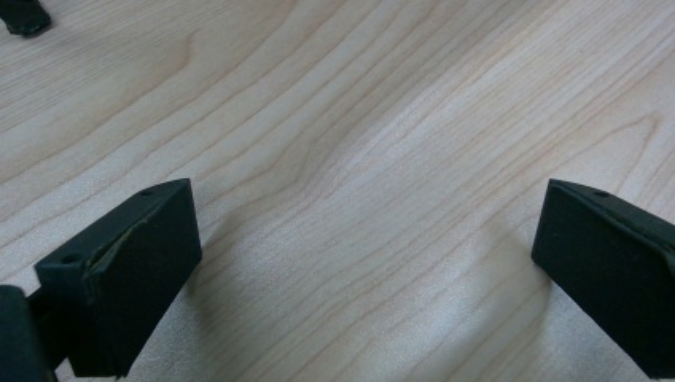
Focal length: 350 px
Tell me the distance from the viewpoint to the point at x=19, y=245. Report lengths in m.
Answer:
0.107 m.
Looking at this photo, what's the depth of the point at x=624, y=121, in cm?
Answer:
12.8 cm.
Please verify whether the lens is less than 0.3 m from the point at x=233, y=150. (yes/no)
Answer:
Yes.
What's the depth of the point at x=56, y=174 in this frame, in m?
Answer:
0.116 m.
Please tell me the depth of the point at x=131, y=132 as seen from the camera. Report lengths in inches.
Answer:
4.8 in.
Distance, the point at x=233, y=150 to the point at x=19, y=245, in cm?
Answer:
7.1 cm.
